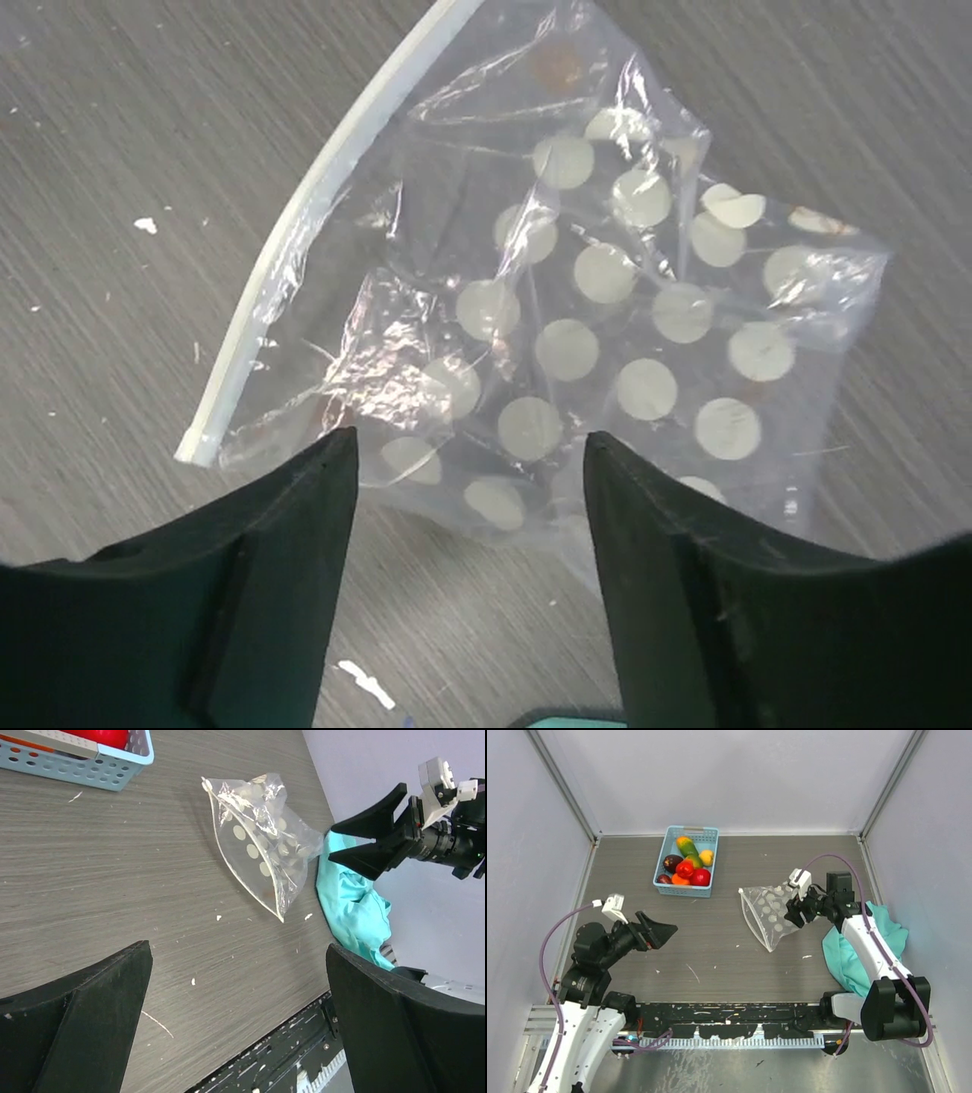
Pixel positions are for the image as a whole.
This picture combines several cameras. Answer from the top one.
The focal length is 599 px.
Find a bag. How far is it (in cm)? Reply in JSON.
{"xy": [607, 304], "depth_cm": 28.5}
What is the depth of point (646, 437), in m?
0.282
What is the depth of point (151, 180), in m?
0.278
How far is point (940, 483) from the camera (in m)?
0.288
